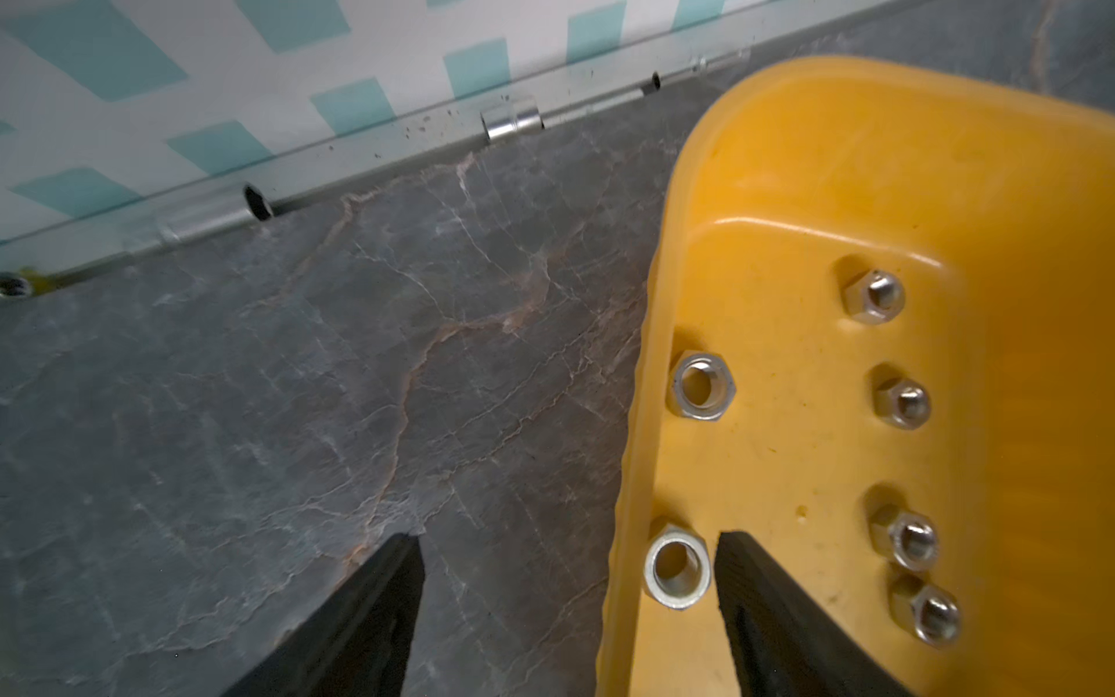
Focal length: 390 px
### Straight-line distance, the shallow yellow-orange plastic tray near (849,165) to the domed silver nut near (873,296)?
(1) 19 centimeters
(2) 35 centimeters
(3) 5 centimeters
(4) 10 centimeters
(3)

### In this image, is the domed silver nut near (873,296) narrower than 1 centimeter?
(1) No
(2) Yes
(1)

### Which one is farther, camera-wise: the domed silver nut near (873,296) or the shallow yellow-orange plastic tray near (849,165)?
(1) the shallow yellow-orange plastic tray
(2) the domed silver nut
(2)

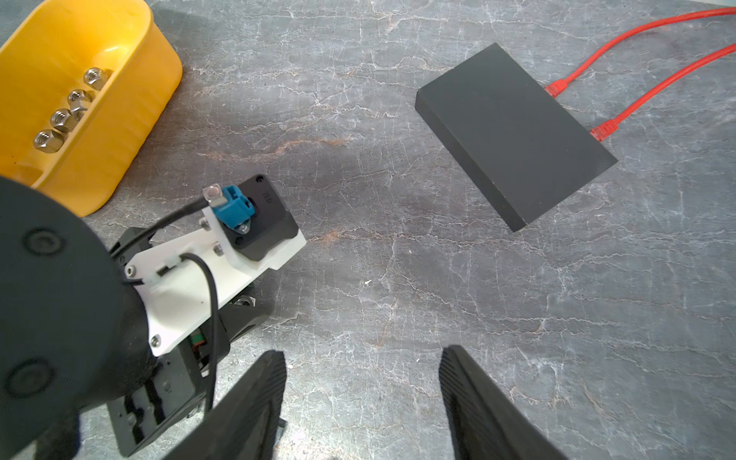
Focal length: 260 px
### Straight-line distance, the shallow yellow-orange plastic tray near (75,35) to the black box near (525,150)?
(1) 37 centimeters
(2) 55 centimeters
(2)

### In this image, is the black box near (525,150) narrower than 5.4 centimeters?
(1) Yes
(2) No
(2)

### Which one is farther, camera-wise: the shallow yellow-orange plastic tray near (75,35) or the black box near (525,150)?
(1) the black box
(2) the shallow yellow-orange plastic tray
(2)

